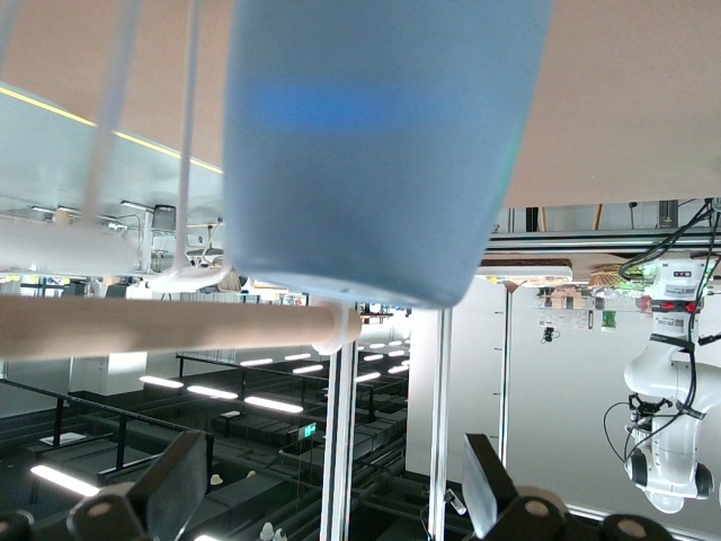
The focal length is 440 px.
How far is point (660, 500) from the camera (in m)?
1.228
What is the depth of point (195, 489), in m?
0.142
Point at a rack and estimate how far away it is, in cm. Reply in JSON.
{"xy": [169, 321], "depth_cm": 12.1}
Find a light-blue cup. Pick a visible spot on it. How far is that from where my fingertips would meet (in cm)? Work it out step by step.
Where the fingertips would meet: pixel (336, 440), depth ≈ 16.4 cm
Light-blue cup: pixel (377, 147), depth ≈ 9.6 cm
Ahead = object depth - fingertip depth = 9.6 - 16.4 = -6.8 cm
Right of the fingertips ≈ 1.3 cm
Down from the fingertips ≈ -9.1 cm
Distance = √(ahead² + right² + down²) = √((-6.8)² + 1.3² + (-9.1)²) = 11.4 cm
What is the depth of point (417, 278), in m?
0.099
